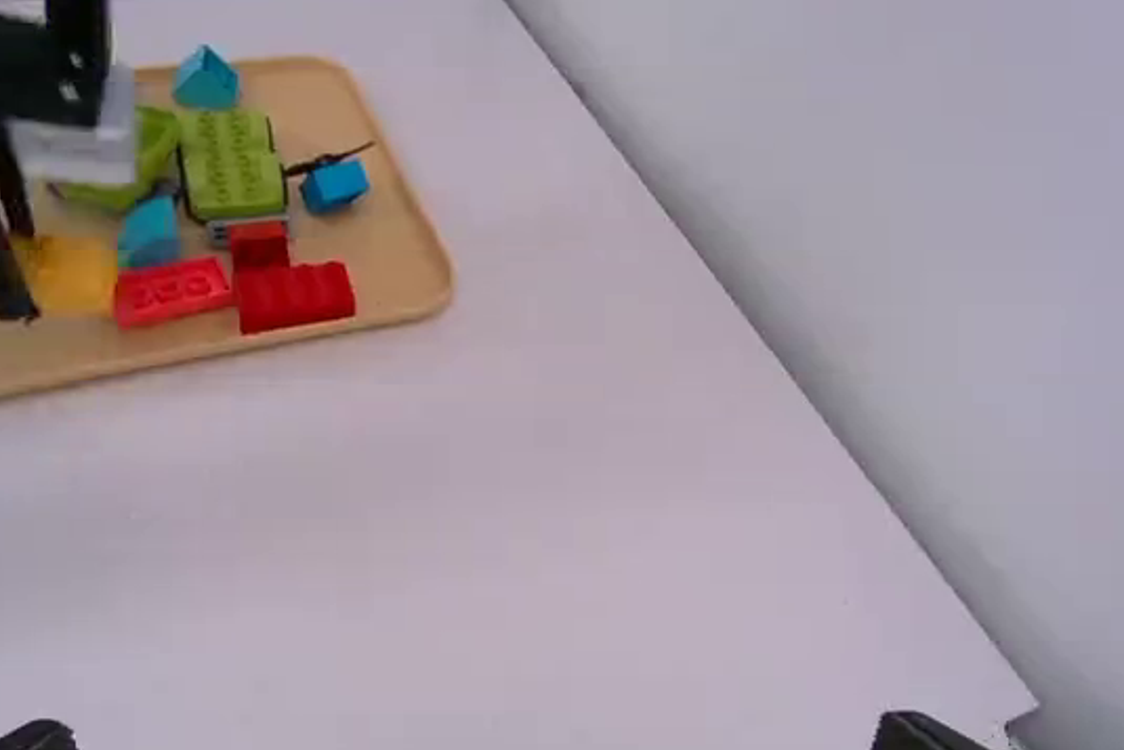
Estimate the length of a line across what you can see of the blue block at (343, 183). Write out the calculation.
Real size: about 4.1 cm
Endpoints: (303, 197), (367, 176)
Apparent size = sqrt((367 - 303)^2 + (197 - 176)^2) = 67 px
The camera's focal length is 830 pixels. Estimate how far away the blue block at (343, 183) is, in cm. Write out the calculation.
Distance from the camera = focal length * real size / apparent size = 830 * 4.1 / 67 = 50.8 cm
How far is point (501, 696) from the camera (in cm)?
36.5
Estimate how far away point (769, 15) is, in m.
0.492
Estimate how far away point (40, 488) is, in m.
0.390
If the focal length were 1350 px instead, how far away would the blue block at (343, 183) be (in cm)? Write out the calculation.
Distance from the camera = focal length * real size / apparent size = 1350 * 4.1 / 67 = 82.6 cm
